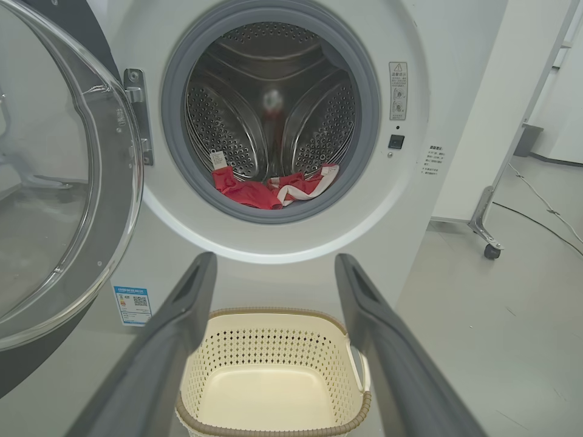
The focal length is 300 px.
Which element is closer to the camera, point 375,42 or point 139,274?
point 375,42

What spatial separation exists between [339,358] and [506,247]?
1.05 m

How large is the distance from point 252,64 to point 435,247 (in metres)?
0.90

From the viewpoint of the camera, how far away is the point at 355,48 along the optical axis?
397 millimetres

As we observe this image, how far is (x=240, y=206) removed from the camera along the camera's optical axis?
0.50 metres

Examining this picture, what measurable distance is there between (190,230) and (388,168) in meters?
0.34

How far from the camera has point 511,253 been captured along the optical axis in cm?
115.4

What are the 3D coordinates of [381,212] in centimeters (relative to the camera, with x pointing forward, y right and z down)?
(49.9, 15.0, -1.0)

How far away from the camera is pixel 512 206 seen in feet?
5.38

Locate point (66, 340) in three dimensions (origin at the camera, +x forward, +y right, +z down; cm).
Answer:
(56.8, -46.2, 25.0)

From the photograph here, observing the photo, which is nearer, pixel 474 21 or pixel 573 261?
pixel 474 21

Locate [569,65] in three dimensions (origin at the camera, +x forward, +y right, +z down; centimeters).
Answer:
(245.4, 231.0, -127.3)

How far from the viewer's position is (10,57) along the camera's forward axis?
21.5cm

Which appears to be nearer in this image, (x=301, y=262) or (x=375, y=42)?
(x=375, y=42)

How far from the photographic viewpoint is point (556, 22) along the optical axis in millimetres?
846

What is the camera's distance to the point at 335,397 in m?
0.50

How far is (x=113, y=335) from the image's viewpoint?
1.958 feet

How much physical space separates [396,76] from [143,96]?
1.154 ft

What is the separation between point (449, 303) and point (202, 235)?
0.72m

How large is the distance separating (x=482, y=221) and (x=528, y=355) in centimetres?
61.3

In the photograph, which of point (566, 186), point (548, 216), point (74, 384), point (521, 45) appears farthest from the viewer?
point (566, 186)

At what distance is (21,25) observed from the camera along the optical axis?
0.21 m

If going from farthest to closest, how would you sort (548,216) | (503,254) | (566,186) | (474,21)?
1. (566,186)
2. (548,216)
3. (503,254)
4. (474,21)
